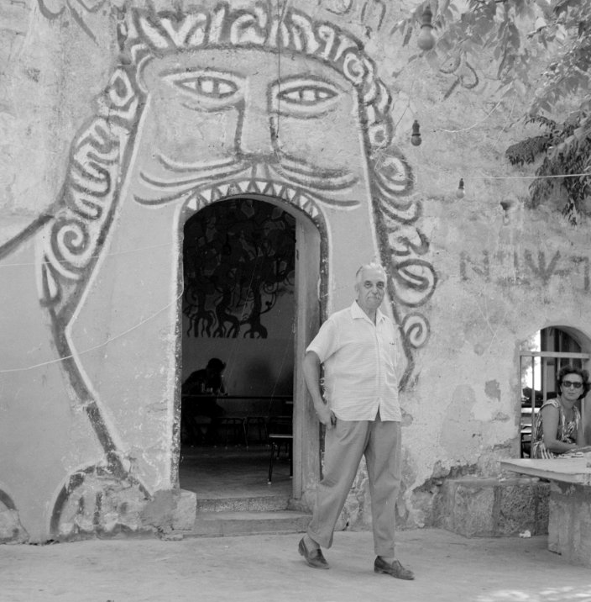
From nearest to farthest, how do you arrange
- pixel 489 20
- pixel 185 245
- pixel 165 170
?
pixel 489 20, pixel 165 170, pixel 185 245

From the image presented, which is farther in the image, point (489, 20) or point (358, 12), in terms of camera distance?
point (358, 12)

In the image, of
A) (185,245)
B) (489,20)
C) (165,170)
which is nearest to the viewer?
(489,20)

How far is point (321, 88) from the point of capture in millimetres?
7449

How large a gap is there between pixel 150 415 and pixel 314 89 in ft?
9.11

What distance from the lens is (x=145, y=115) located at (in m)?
6.90

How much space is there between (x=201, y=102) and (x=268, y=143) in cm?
59

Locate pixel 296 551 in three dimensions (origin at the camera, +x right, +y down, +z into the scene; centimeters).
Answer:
(1, 168, 641)

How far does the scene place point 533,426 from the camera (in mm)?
8242

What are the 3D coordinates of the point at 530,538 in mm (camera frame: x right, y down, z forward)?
(1849, 1862, 7506)

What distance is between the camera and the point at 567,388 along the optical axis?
734 cm

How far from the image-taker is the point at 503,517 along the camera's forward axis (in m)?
7.49

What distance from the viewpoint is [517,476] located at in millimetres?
7886

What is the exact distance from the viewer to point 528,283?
26.5 ft

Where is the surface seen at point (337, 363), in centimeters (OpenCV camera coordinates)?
(26, 39, 601)

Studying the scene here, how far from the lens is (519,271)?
8.05 m

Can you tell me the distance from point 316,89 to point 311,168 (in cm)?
62

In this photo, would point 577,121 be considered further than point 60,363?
Yes

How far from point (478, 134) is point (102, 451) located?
13.1ft

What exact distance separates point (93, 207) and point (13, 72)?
1040 mm

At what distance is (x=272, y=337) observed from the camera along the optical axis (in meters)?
14.5

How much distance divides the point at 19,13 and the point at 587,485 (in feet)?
16.4
